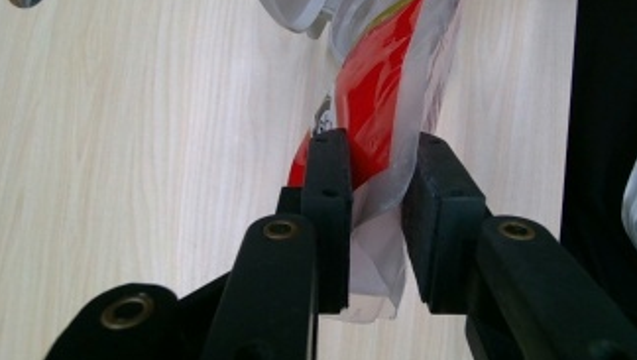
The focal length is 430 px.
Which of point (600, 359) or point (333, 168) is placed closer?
point (600, 359)

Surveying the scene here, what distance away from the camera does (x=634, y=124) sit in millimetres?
384

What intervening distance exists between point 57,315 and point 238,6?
12.90 inches

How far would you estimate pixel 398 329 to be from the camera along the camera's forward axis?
34.8 centimetres

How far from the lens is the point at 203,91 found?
39.1 cm

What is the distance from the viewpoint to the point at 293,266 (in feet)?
0.227

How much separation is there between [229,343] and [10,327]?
46.9 centimetres

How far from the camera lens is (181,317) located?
65mm

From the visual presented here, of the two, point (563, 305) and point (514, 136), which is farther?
point (514, 136)

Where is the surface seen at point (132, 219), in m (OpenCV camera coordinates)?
(-0.167, 0.035, 0.398)

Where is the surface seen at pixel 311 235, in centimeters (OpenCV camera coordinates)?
(-0.1, 1.0, 7.7)

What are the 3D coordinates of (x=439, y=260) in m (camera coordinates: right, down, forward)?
(0.025, 0.016, 0.086)

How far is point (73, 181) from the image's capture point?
412mm

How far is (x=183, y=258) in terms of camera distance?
387 millimetres

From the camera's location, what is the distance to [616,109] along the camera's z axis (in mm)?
389

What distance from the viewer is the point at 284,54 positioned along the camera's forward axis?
37.8 cm

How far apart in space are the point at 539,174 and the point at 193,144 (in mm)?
296

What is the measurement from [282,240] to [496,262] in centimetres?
3.7

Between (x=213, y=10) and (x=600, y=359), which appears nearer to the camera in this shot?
(x=600, y=359)

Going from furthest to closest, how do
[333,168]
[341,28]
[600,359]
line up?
1. [341,28]
2. [333,168]
3. [600,359]

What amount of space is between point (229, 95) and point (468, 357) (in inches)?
11.78

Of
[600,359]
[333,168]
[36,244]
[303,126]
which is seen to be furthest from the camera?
[36,244]

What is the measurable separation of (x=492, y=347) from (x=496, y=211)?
285 mm
